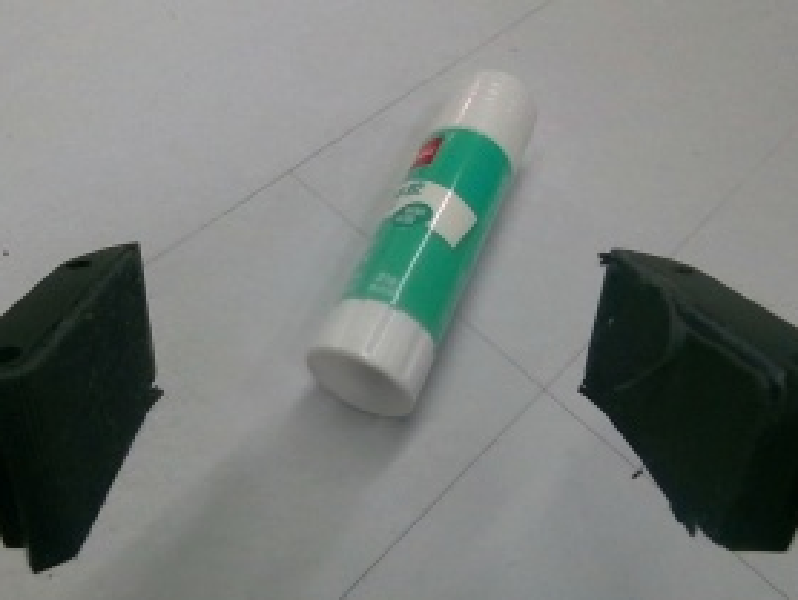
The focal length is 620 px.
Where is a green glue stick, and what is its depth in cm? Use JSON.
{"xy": [377, 340], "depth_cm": 12.6}
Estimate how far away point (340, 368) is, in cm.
13.1
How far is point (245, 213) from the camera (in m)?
0.17
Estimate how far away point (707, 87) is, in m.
0.20
